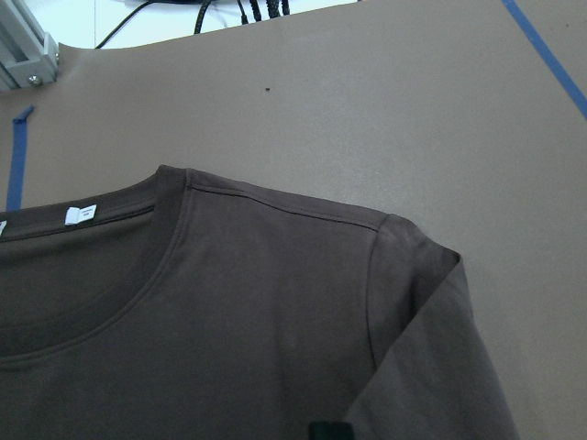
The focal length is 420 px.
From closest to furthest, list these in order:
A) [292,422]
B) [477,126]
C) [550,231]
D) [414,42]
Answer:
[292,422] → [550,231] → [477,126] → [414,42]

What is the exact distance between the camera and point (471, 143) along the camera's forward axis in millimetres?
291

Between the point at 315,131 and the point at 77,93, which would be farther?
the point at 77,93

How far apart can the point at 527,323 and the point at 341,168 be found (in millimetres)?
144

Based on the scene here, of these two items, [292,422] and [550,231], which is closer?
[292,422]

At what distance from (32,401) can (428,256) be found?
0.234 metres

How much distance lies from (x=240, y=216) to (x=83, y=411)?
138 mm

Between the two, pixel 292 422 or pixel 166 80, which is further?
pixel 166 80

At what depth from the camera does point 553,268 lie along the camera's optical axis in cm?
24.7

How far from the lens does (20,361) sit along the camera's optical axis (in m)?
0.236

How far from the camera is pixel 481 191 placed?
27.4cm

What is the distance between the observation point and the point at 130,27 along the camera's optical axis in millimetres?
524

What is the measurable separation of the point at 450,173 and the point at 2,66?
1.086 feet

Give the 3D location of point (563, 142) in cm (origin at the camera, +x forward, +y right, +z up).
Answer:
(28.8, 18.3, 5.2)

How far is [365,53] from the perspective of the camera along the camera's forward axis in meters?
0.337

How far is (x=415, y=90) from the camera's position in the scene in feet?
1.038

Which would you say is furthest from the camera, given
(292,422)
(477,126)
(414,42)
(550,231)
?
(414,42)

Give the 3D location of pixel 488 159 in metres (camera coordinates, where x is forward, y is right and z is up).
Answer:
(0.284, 0.130, 0.039)

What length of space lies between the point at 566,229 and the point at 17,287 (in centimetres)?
33.6

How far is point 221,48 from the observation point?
347mm

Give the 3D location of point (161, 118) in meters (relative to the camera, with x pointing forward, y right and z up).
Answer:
(0.315, -0.099, 0.074)

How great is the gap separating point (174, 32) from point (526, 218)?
1.462ft

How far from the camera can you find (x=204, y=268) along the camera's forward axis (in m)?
0.258
